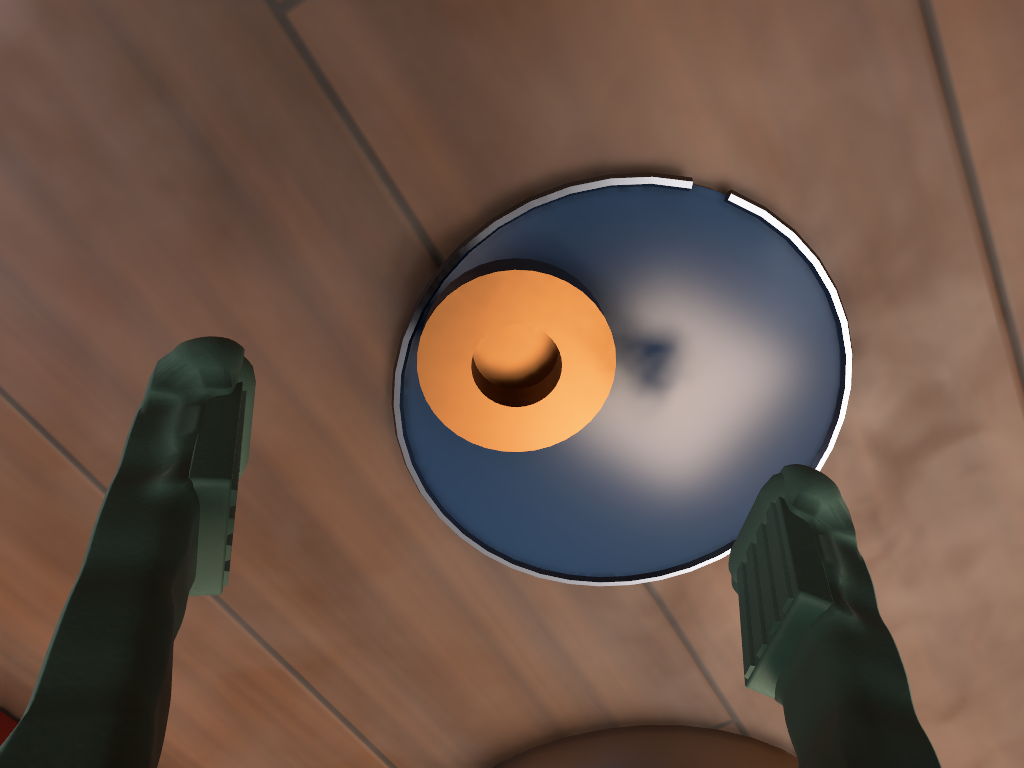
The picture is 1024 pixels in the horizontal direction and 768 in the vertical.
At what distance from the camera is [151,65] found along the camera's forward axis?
143 mm

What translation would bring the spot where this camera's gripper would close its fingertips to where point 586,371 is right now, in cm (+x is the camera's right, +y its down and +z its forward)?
(1.9, -1.9, 2.5)

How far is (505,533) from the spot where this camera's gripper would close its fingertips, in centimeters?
6.7

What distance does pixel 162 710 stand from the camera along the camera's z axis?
7.0 cm

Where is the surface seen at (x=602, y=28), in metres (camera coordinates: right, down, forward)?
(0.019, -0.076, 0.142)

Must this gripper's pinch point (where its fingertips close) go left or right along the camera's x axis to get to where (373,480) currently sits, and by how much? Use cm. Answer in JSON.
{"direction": "left", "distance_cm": 4.0}

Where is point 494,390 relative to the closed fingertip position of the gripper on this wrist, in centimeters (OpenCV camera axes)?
(-0.4, -1.4, 3.4)

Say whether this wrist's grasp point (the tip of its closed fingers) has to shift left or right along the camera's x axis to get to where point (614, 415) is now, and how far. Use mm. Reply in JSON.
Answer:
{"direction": "right", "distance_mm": 28}

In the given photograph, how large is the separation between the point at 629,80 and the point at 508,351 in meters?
0.07

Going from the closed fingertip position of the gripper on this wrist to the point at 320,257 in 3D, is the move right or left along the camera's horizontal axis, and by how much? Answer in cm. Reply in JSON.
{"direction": "left", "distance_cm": 4.7}

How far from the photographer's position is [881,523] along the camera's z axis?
0.661ft

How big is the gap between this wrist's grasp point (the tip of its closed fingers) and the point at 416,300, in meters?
0.06

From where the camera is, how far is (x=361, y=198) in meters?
0.16

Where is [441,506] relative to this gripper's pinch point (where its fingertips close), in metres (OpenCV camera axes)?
(-0.020, 0.019, 0.055)

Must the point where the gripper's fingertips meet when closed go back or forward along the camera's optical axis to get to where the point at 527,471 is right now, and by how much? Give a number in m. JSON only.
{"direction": "forward", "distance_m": 0.051}

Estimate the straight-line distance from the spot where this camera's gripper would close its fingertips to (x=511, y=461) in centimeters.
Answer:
5.0

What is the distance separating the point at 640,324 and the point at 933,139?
0.258 feet

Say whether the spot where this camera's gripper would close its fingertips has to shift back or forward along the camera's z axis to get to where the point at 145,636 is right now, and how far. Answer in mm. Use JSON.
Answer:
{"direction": "back", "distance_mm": 66}

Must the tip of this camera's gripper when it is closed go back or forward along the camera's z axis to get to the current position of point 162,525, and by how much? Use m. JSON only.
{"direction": "back", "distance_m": 0.052}

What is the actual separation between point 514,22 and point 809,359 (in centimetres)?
11.0
